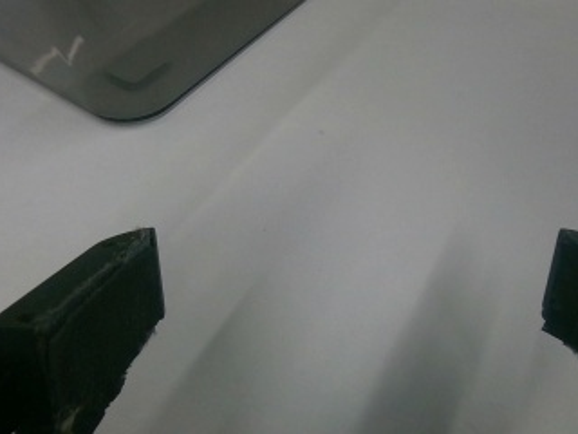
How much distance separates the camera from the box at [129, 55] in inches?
It's roughly 7.3 inches from the lens.
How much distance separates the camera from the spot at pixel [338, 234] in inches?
It's roughly 5.5 inches from the lens.
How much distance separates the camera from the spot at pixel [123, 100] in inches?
It's roughly 6.7 inches from the lens.
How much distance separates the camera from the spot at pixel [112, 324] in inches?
It's roughly 2.7 inches from the lens.
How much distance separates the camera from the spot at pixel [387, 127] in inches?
It's roughly 6.6 inches from the lens.
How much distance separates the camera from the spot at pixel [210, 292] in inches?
It's roughly 5.0 inches from the lens.
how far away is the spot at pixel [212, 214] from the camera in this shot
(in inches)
The spot at pixel [212, 214] sits about 5.6 inches away.
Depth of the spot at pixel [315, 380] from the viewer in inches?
Around 4.5 inches.
